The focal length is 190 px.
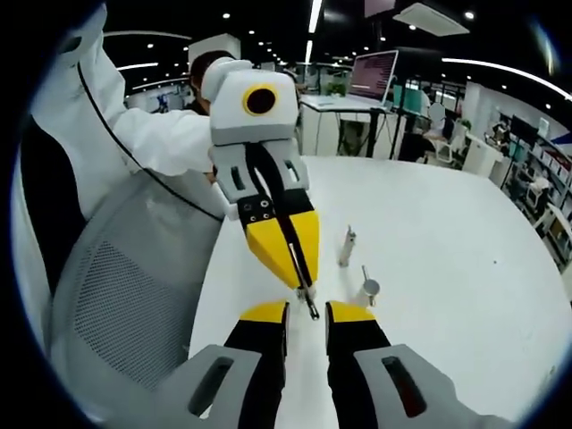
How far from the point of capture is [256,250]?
11.9 cm

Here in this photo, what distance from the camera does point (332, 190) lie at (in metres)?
0.440

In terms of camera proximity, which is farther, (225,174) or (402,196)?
(402,196)

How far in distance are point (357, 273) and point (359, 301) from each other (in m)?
0.079

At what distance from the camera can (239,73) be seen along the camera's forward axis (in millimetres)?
106

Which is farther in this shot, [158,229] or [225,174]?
[158,229]

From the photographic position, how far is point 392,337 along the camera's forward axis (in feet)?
0.607

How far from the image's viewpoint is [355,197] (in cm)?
41.7

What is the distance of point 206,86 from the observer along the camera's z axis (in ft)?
0.399

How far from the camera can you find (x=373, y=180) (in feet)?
1.587

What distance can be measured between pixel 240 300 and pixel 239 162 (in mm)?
182

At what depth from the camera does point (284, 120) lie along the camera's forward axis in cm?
14.7

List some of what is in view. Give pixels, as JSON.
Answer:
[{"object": "cotter pin", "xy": [309, 306]}]

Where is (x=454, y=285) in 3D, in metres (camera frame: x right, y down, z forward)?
(0.269, 0.115, 0.228)

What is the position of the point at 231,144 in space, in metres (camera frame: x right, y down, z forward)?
(-0.058, -0.065, 0.149)

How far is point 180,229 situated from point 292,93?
0.277 metres

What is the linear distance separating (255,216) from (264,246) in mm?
21

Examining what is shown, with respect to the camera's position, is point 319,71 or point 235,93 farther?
point 319,71
